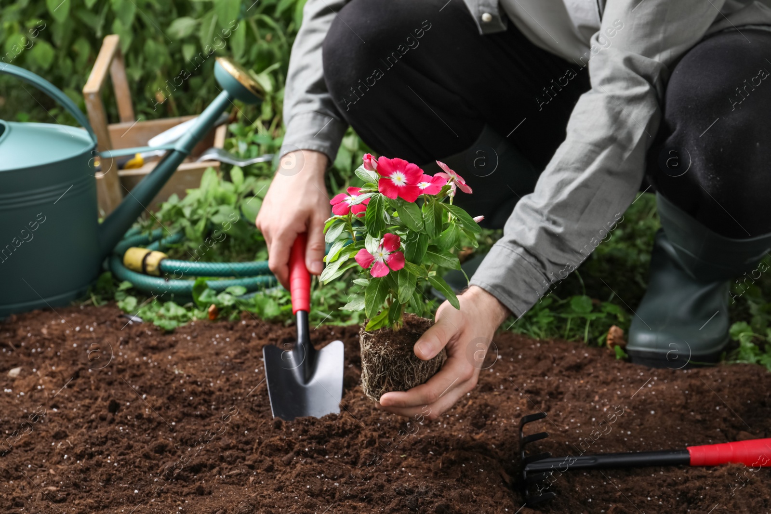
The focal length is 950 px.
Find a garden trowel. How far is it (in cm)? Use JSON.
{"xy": [302, 362], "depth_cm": 121.1}
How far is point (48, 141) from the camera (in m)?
1.420
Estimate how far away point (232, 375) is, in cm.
125.7
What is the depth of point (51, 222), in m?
1.409
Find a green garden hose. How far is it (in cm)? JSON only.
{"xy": [186, 268], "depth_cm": 147.5}
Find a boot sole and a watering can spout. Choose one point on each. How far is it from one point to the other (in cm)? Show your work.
Boot sole: pixel (674, 360), depth ≈ 130.1 cm
Watering can spout: pixel (176, 152), depth ≈ 152.0 cm
Gap in the image plane ≈ 79.1 cm
Depth gap = 152.0 − 130.1 = 21.9 cm
Distance = √(gap in the image plane² + depth gap²) = √(79.1² + 21.9²) = 82.1 cm
